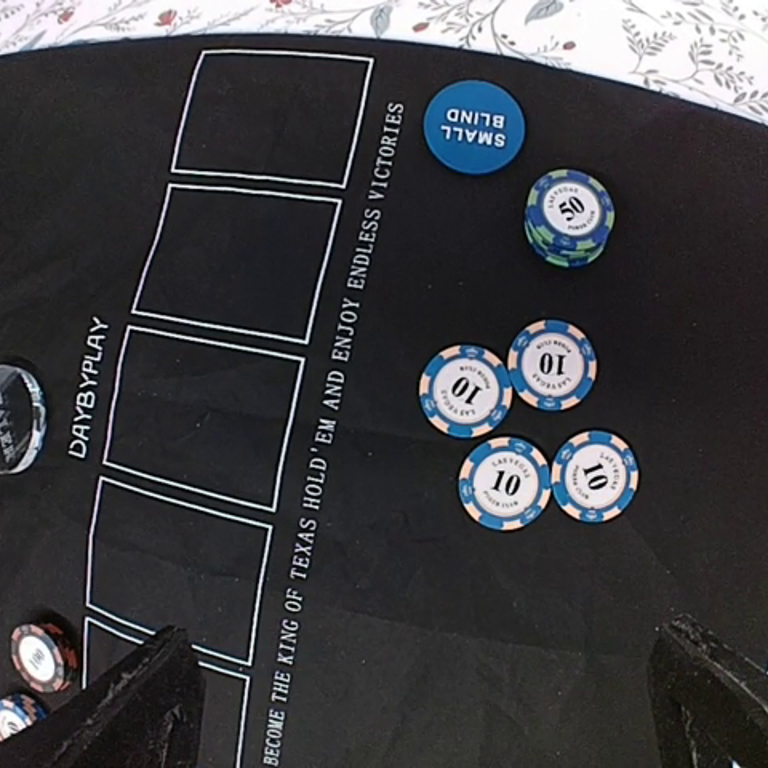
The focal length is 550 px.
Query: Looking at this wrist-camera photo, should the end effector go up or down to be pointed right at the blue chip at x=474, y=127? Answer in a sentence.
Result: In the camera picture, the vertical way to aim at the blue chip at x=474, y=127 is up.
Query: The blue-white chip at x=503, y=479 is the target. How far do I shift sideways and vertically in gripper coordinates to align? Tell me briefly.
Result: The gripper should go 0.035 meters right and 0.048 meters down.
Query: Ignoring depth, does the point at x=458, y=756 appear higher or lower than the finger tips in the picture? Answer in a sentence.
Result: In the picture, the point at x=458, y=756 appears lower than the finger tips.
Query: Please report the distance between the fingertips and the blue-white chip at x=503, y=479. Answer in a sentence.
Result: The distance separating the blue-white chip at x=503, y=479 from the fingertips is 0.140 meters.
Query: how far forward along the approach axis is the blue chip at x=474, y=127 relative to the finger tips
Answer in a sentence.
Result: The gripper's remaining advance to be level with the blue chip at x=474, y=127 is 0.207 meters.
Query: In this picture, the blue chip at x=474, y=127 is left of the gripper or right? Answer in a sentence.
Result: Horizontally, the blue chip at x=474, y=127 is offset from the gripper to the right.
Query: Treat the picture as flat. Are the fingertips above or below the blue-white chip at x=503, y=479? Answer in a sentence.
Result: The fingertips appear below the blue-white chip at x=503, y=479 in the picture.
